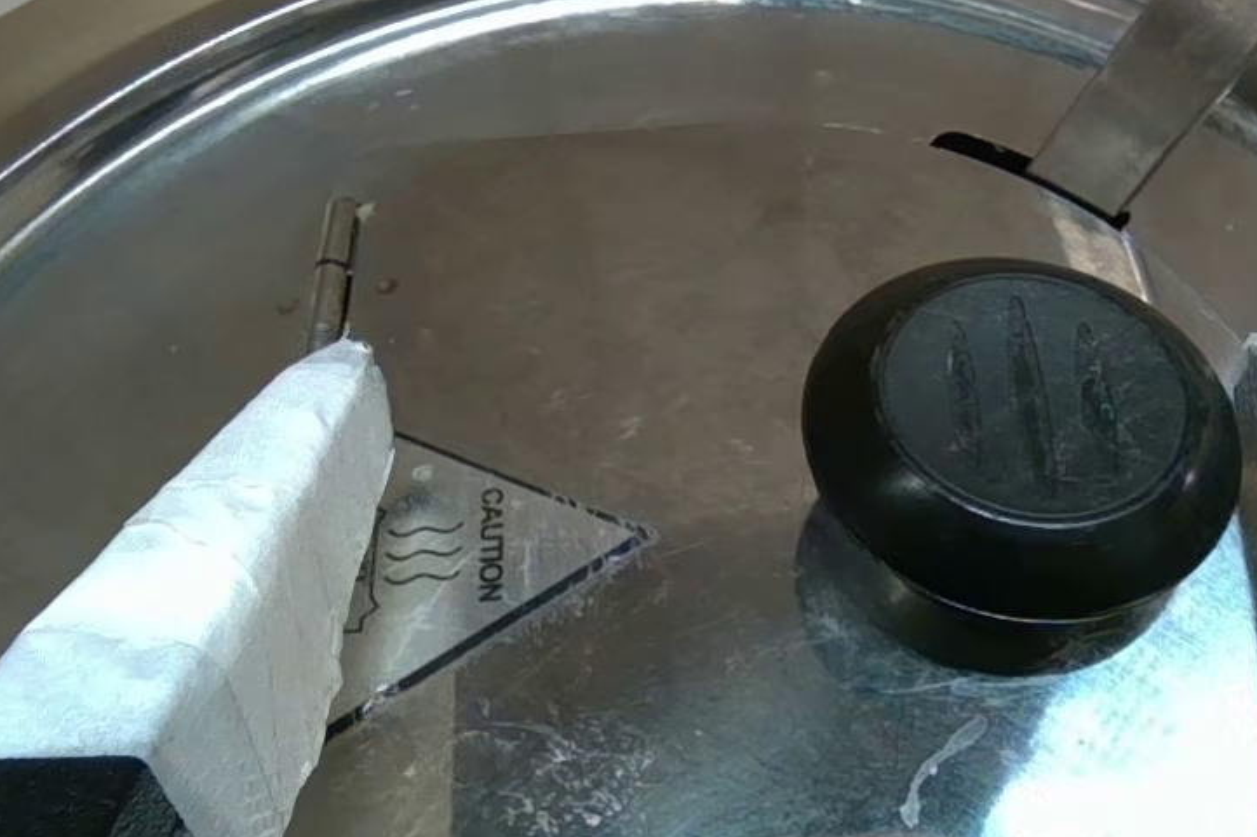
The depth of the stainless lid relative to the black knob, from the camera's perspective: farther.
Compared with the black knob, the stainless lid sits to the left in the photo.
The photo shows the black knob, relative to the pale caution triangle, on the right.
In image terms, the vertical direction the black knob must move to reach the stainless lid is up.
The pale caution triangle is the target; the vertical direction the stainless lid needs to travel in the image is down.
